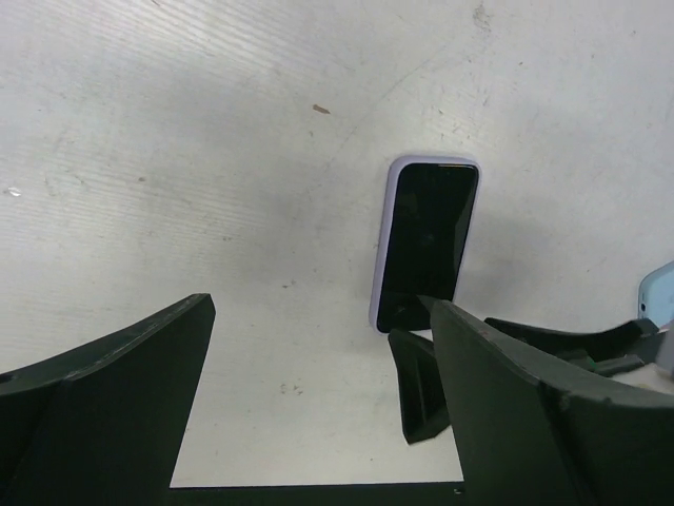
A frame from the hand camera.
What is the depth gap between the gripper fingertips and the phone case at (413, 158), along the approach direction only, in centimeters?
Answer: 16.9 centimetres.
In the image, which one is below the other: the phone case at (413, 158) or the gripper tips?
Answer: The gripper tips.
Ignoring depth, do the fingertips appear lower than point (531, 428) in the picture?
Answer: No.
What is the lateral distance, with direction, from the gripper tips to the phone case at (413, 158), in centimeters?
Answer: Right 6.0 centimetres.
